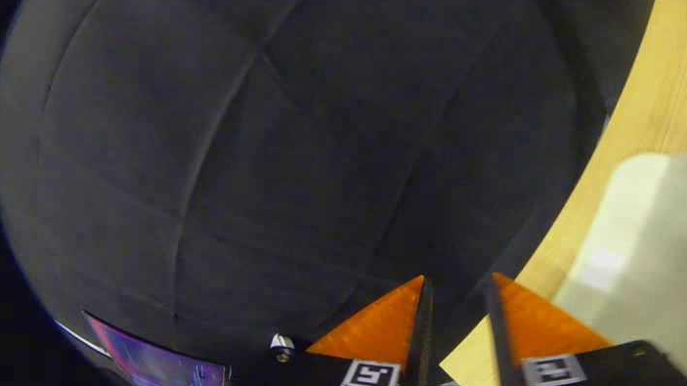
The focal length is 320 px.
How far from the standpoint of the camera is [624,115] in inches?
9.26

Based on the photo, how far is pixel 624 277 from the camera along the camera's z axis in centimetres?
19.1

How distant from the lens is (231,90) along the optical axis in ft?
1.677

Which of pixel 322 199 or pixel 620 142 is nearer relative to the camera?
pixel 620 142

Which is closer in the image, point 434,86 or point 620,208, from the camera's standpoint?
point 620,208

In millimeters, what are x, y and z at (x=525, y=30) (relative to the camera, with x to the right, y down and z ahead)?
(389, -429, 555)

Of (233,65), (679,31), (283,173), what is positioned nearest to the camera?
(679,31)

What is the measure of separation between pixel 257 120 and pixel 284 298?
0.423m

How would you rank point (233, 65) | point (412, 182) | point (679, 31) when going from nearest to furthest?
point (679, 31) → point (233, 65) → point (412, 182)

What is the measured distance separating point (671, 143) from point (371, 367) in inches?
12.98

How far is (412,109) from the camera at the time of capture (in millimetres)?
604

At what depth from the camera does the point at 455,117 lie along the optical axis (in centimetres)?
63.0

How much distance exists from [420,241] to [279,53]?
54.4 cm

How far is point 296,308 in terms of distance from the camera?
0.696m

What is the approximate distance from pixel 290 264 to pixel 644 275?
23.60 inches

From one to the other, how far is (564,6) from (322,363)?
0.890 metres

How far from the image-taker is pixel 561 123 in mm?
695

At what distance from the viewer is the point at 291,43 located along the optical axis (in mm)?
504

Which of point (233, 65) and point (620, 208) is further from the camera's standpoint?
point (233, 65)

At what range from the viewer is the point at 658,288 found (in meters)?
0.157

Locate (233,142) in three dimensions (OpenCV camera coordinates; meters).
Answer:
(-0.201, -0.092, 0.542)

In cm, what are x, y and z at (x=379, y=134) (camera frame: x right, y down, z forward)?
(6.7, -12.9, 60.7)

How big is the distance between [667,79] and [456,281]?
750 millimetres
